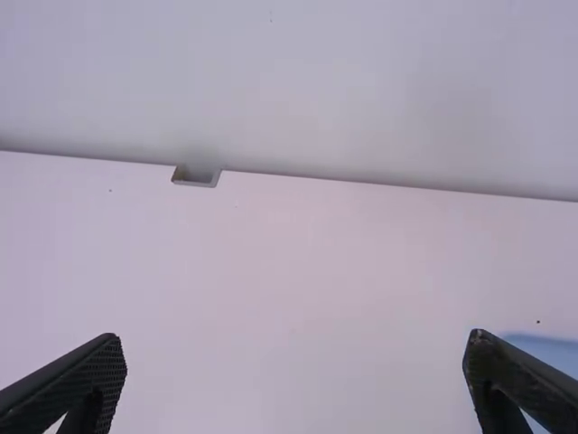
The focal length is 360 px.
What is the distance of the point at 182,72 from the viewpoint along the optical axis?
15.50 inches

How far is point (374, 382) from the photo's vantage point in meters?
0.333

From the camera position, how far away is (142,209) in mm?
459

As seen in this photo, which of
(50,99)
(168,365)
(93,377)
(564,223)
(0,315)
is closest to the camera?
(93,377)

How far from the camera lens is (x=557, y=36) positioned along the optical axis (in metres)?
0.302

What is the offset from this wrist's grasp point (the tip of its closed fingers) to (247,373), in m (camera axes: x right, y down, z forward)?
(-0.042, 0.113, 0.247)

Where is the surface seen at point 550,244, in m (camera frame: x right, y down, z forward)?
(0.303, 0.027, 0.408)

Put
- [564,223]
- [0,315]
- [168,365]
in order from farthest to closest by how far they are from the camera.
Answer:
[564,223] > [0,315] > [168,365]

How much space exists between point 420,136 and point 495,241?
15.1 cm

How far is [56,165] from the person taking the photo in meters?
0.510

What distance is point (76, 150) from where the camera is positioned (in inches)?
21.21

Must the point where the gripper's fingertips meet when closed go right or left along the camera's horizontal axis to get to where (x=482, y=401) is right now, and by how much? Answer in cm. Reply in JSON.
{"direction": "right", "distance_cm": 4.6}

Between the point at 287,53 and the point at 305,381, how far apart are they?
12.66 inches

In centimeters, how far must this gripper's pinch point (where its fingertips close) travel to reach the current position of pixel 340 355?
27.6

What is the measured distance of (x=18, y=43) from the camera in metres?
0.396

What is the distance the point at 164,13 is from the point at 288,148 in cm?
20.3

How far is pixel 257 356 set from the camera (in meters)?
0.351

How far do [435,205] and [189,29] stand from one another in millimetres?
345

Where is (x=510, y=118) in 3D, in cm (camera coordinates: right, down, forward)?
(23.6, -11.0, 37.6)

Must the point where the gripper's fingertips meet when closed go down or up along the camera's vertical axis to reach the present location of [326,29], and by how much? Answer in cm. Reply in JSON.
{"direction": "up", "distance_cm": 21.3}

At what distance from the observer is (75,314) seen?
38.2 cm

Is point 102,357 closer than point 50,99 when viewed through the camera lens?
Yes

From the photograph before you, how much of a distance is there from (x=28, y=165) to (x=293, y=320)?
17.70 inches

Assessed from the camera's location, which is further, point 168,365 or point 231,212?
point 231,212

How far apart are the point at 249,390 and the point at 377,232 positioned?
0.736ft

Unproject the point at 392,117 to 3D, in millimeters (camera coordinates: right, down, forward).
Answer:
(115, -118, 399)

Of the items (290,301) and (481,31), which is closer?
(481,31)
